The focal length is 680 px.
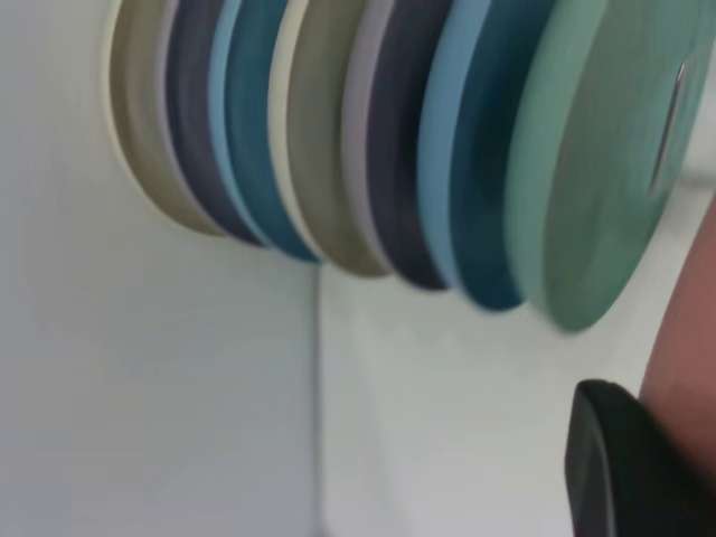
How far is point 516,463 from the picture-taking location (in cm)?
51.7

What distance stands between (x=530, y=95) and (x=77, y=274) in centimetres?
32.0

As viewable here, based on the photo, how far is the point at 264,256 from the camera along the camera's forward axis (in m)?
0.55

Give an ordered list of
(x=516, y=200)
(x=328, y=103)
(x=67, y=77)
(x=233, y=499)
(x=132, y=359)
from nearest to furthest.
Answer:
1. (x=516, y=200)
2. (x=328, y=103)
3. (x=67, y=77)
4. (x=132, y=359)
5. (x=233, y=499)

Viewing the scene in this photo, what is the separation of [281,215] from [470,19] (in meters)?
0.14

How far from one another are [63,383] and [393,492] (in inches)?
11.42

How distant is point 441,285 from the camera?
335 mm

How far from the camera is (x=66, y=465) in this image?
47.0cm

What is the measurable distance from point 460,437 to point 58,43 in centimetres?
38.9

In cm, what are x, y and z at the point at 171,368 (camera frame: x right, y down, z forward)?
(-14.5, 6.9, 51.6)

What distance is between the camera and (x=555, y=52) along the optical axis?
0.25m

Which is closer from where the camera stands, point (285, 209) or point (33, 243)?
point (285, 209)

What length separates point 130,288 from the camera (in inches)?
18.74

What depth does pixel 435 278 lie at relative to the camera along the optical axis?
1.080 feet

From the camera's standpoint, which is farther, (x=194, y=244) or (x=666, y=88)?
(x=194, y=244)

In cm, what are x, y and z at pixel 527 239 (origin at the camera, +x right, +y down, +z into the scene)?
(6.2, -1.4, 26.4)

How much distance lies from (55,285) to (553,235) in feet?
1.06

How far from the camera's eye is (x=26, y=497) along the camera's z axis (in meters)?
0.46

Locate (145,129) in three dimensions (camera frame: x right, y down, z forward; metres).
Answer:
(-0.112, -0.075, 0.352)

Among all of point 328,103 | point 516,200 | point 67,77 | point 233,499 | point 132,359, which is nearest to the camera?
point 516,200

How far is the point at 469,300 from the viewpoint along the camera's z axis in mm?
293

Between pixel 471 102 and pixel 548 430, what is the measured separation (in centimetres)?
30.3
